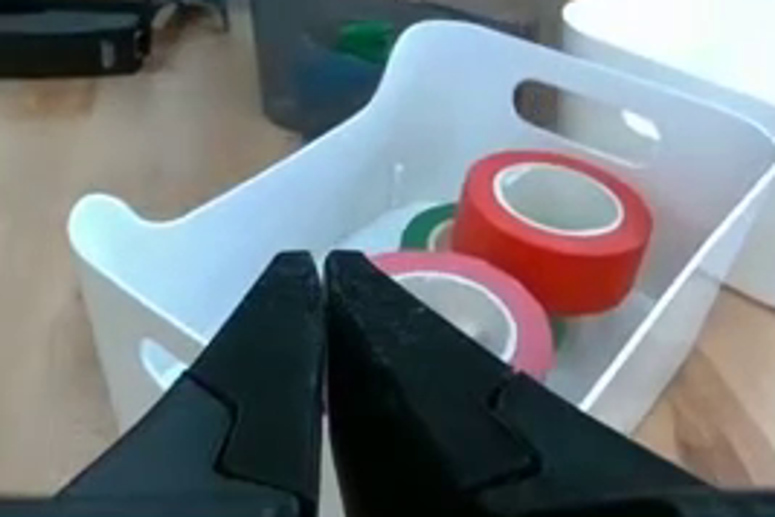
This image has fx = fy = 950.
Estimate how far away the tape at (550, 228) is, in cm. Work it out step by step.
Actual size ~ 5.9 cm
Edges: (461, 183), (638, 272)
Size in pixels = sqrt((638 - 461)**2 + (272 - 183)**2) = 198 px
Distance = focal length * actual size / size in pixels = 950 * 5.9 / 198 = 28.3 cm
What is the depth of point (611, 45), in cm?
34.4
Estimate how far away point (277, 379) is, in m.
0.07
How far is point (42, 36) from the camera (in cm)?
47.5
